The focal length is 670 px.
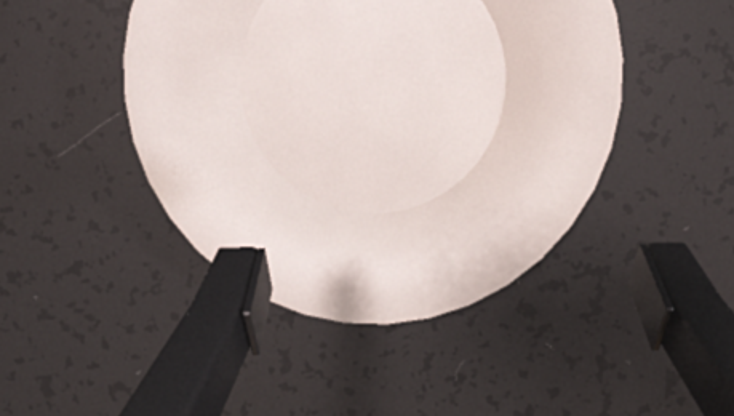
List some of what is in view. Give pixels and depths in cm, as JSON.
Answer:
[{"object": "plate", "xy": [374, 68], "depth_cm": 21.8}]

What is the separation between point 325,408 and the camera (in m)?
0.24

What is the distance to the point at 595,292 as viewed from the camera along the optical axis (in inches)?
8.81

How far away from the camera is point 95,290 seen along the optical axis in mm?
247

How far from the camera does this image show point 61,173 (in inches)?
9.51

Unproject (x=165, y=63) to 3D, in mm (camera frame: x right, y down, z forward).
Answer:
(-65, -47, 218)

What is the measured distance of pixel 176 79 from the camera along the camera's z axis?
0.22 metres

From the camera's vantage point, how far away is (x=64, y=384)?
0.25m

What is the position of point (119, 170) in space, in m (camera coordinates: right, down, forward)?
(-0.086, -0.014, 0.239)

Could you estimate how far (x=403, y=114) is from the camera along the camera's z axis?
0.22 m

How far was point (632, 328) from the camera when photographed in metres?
0.22
